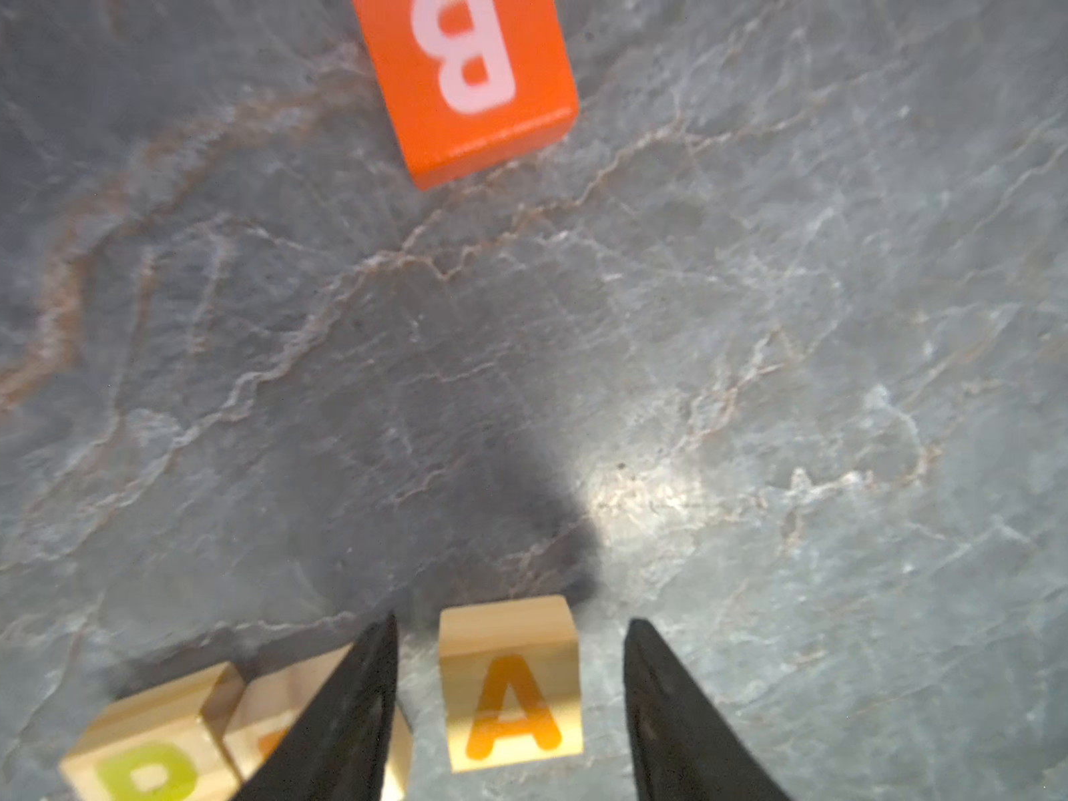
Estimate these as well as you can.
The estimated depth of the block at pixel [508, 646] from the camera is 0.094 metres.
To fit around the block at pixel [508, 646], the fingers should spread 0.029 metres.
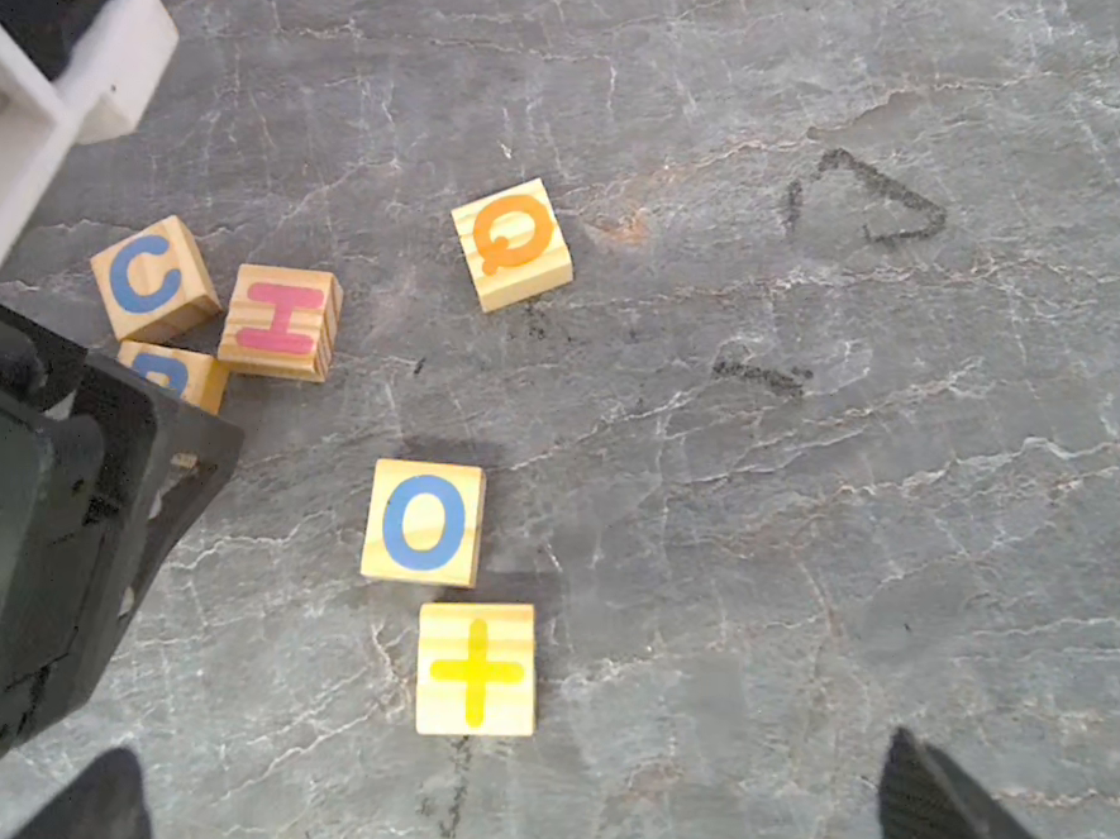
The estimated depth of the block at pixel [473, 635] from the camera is 0.220 metres.
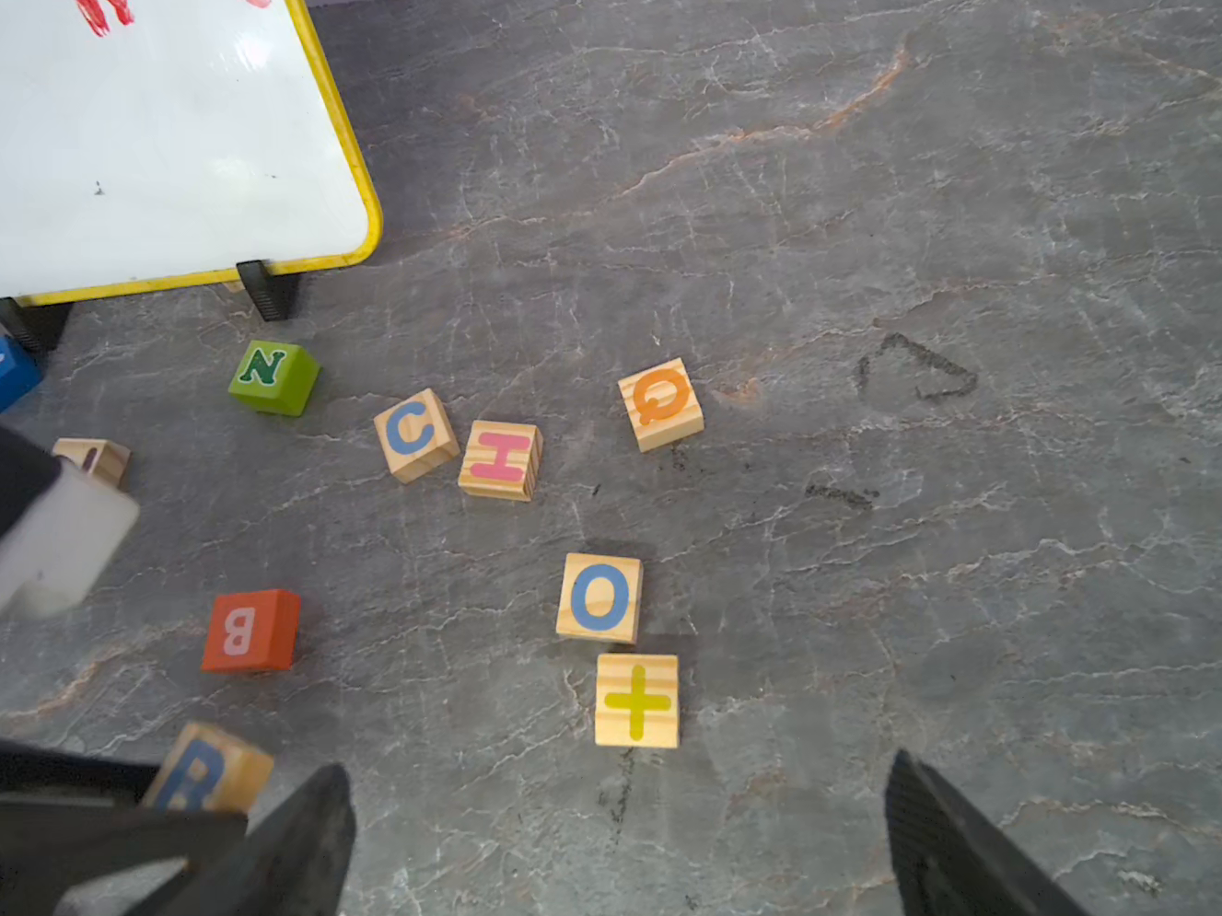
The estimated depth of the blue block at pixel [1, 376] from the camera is 0.334 metres.
